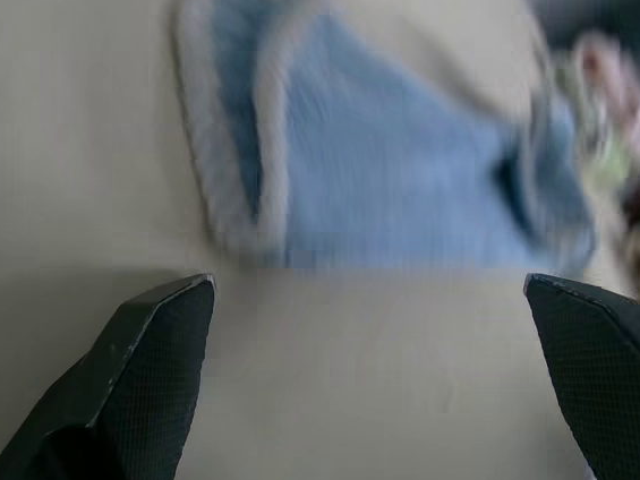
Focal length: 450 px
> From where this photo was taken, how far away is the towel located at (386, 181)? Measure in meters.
~0.165 meters
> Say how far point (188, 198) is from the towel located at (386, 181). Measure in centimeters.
~8.1 centimeters
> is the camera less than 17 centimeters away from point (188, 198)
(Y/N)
Y
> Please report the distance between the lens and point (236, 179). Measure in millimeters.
~113 millimeters
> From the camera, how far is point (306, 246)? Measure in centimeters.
~12.3 centimeters
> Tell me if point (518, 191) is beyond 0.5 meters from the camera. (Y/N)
N
